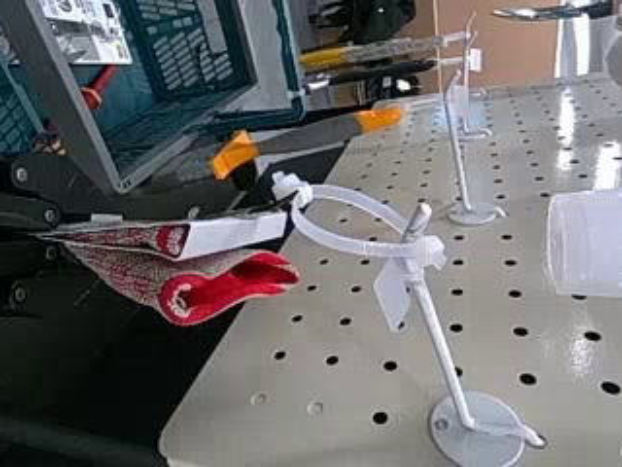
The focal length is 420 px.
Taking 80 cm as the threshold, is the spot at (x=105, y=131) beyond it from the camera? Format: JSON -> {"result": false}
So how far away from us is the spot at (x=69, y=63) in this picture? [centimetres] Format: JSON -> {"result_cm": 42.5}
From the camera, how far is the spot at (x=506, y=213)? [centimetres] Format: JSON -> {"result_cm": 30.1}
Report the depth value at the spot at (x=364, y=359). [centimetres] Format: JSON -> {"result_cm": 20.8}
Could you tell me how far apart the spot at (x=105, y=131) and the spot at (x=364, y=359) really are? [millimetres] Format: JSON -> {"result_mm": 426}
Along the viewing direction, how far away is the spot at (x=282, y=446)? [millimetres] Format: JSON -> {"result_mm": 176}
